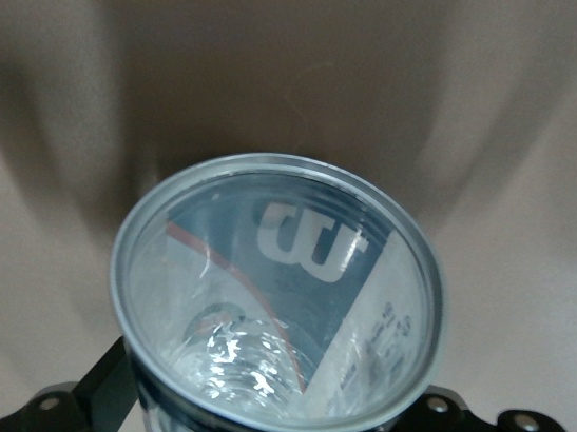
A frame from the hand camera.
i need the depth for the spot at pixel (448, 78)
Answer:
104 millimeters
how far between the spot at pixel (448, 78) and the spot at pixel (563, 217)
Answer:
79 millimeters
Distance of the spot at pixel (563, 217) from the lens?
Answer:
146 millimeters
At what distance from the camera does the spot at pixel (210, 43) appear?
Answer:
94 millimeters
